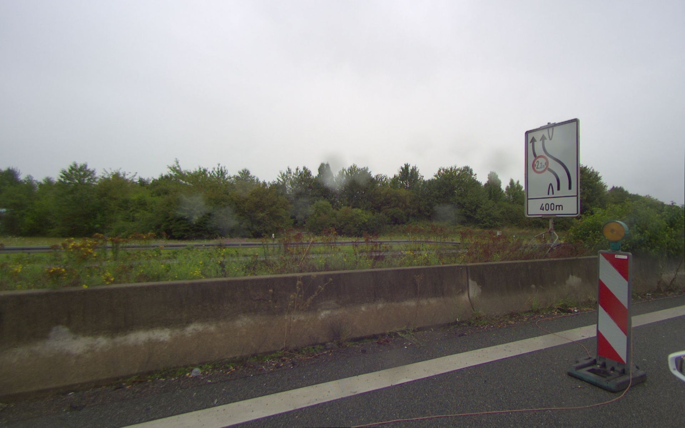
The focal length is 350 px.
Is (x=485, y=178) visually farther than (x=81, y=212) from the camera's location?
Yes

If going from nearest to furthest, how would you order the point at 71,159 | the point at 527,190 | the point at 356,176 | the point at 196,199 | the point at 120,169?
the point at 527,190 → the point at 196,199 → the point at 71,159 → the point at 120,169 → the point at 356,176

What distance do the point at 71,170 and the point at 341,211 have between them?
1095 inches

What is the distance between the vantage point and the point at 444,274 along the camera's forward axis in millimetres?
5184

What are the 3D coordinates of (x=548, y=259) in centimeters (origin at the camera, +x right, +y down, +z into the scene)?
(365, 74, 630)

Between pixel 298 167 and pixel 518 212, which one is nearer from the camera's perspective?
pixel 518 212

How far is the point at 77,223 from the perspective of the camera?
3711 centimetres

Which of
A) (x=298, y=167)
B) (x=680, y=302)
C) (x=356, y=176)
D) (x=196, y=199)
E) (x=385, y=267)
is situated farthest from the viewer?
(x=298, y=167)

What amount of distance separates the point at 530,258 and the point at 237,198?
106 ft

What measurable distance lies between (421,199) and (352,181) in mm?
12667

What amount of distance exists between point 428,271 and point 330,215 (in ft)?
116

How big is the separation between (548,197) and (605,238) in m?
1.34

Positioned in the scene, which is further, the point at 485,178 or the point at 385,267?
the point at 485,178

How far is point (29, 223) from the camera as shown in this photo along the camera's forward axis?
36189 mm

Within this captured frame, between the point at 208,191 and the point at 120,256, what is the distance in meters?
30.6

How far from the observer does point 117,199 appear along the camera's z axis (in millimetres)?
35872

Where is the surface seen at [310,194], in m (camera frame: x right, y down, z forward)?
(-6.42, -4.03, 65.62)

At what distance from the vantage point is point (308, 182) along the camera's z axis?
66.0 meters

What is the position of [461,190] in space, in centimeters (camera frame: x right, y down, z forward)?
(2105, -454, 6351)

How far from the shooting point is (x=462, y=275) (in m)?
5.33

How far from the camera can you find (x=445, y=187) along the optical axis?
62.8 m

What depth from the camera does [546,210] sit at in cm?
803

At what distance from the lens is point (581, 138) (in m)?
7.47
